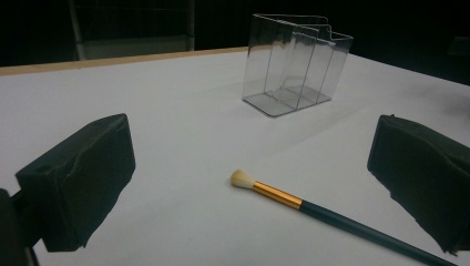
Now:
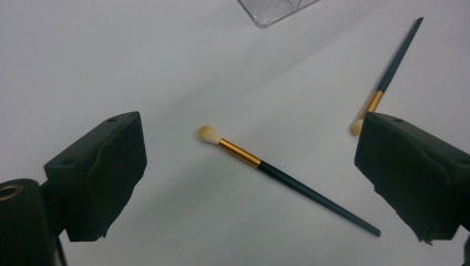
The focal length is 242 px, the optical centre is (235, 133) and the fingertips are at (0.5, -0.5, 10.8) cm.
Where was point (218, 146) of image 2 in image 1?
[253, 190]
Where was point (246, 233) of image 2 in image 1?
out of view
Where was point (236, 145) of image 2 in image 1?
[272, 187]
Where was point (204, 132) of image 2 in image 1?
[236, 176]
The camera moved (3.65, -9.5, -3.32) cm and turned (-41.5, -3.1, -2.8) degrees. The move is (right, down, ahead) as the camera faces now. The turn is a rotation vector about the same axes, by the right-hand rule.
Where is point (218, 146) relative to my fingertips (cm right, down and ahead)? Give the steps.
Same point in image 1: (253, 190)
Lens distortion: small
Without the rotation = (253, 190) rotated by (41.5, 3.1, 2.8) degrees = (271, 4)
Disparity in y = 4 - 146 = -142 px
Pixels from centre = 4 - 133 = -129 px
Depth = (focal length × move down - pixels from centre × move ahead) / disparity = (242 × (-9.5) - (-129) × (-3.32)) / (-142) = (-2299 - 428.28) / (-142) = -2727.28 / (-142) = 19.2 cm
Right of the camera = (x - centre x) × depth / focal length = (218 - 235) × 19.2 / 242 = -1.3 cm
Down from the camera = (y - centre y) × depth / focal length = (146 - 133) × 19.2 / 242 = 1.0 cm
Offset = (right, down, depth) - fingertips = (-1.3, 1.0, 19.2) - (0.5, -0.5, 10.8) = (-1.8, 1.5, 8.4) cm
If I closed now, would that point be between the fingertips? no
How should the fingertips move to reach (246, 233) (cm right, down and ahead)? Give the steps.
Same point in image 1: out of view, so can't triangulate
Estimated depth ≈ 17.9 cm
Right of the camera = (x - centre x) × depth / focal length = (246 - 235) × 17.9 / 242 = 0.8 cm
Down from the camera = (y - centre y) × depth / focal length = (233 - 133) × 17.9 / 242 = 7.4 cm
Offset = (right, down, depth) - fingertips = (0.8, 7.4, 17.9) - (0.5, -0.5, 10.8) = (0.3, 7.9, 7.1) cm
If I closed now, would that point be between the fingertips? no
